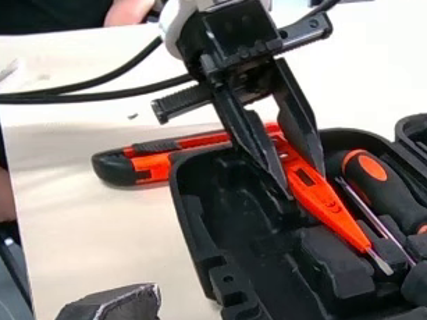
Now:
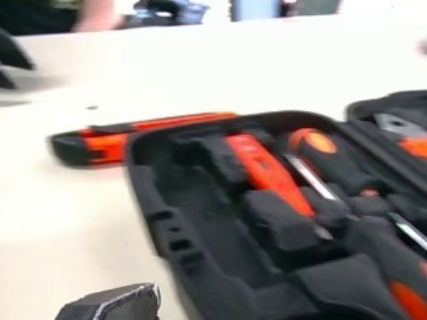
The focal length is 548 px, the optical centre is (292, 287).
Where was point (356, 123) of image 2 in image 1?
[409, 143]
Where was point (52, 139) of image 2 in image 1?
[95, 159]
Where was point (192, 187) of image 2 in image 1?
[240, 215]
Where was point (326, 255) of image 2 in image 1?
[382, 300]
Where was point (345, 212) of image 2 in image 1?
[402, 254]
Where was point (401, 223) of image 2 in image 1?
out of view
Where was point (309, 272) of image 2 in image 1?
out of view
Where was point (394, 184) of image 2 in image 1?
out of view
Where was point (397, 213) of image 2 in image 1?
out of view
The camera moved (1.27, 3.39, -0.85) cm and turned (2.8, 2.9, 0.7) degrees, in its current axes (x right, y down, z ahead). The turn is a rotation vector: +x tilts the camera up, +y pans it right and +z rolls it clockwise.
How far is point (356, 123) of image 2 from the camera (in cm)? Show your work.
Match in image 1: (409, 143)
Lens distortion: small
Corrected for the turn = (409, 143) rotated by (-2.8, -2.9, -0.7) degrees = (378, 171)
Disparity in y = 171 − 123 = 48 px
Pixels from centre = 171 − 287 = -116 px
Depth = (focal length × move down − pixels from centre × move ahead) ÷ disparity = (548 × 3.39 − (-116) × (-0.85)) ÷ 48 = (1857.72 − 98.6) ÷ 48 = 1759.12 ÷ 48 = 36.6 cm
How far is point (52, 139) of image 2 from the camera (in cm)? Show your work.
Match in image 1: (95, 159)
Lens distortion: small
Corrected for the turn = (95, 159) rotated by (-2.8, -2.9, -0.7) degrees = (64, 187)
Disparity in y = 187 − 139 = 48 px
Pixels from centre = 187 − 287 = -100 px
Depth = (focal length × move down − pixels from centre × move ahead) ÷ disparity = (548 × 3.39 − (-100) × (-0.85)) ÷ 48 = (1857.72 − 85) ÷ 48 = 1772.72 ÷ 48 = 36.9 cm
